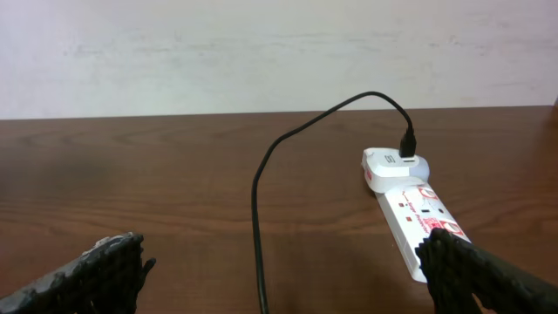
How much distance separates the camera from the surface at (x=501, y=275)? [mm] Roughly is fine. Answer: 64 mm
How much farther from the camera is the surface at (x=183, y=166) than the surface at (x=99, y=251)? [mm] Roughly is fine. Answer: 370 mm
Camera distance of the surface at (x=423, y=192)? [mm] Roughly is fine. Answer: 327 mm
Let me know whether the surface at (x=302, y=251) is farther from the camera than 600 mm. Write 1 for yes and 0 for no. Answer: 0
